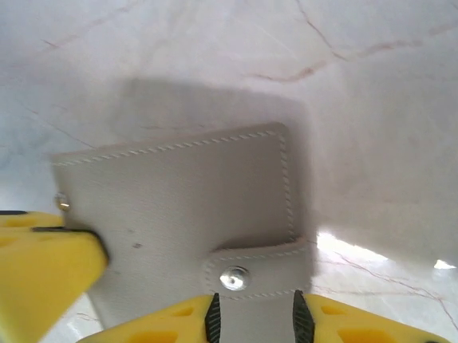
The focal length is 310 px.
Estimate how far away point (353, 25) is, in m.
0.094
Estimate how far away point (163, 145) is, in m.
0.105
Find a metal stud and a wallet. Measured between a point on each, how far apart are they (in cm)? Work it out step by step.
Metal stud: pixel (234, 278), depth: about 11.2 cm
Wallet: pixel (197, 214), depth: about 11.0 cm
Gap across the image: about 2.6 cm
Depth gap = 11.2 - 11.0 = 0.2 cm
Straight-line distance = sqrt(gap across the image^2 + depth gap^2) = sqrt(2.6^2 + 0.2^2) = 2.6 cm
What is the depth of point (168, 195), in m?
0.108
